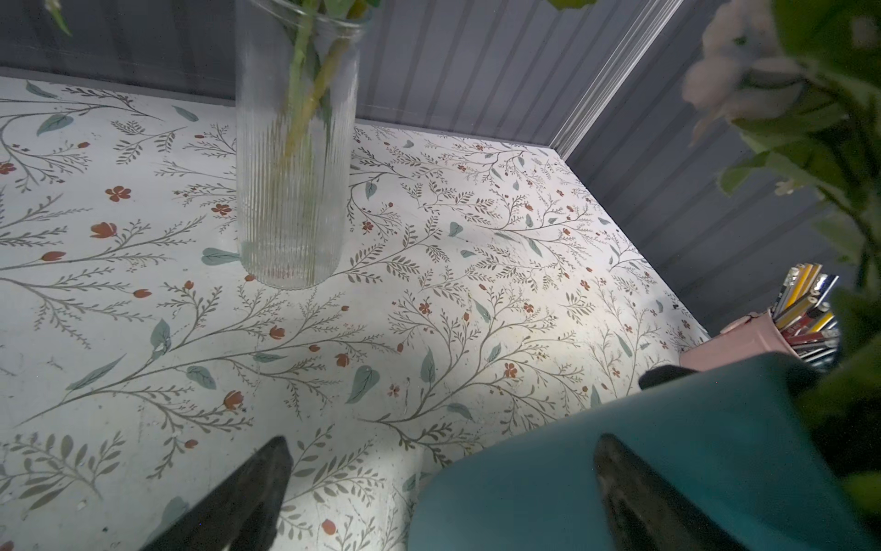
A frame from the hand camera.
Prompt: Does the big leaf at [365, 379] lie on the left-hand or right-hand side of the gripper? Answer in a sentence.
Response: In the photo, the big leaf at [365, 379] is found to the left of the gripper.

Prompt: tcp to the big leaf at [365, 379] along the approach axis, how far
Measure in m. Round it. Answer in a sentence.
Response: The forward distance from the fingertips along the approach axis to the big leaf at [365, 379] is 0.13 m.

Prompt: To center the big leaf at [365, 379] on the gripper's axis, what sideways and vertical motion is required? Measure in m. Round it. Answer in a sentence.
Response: To line the gripper up with the big leaf at [365, 379] in its own frame, it should move 0.06 m left and 0.10 m down.

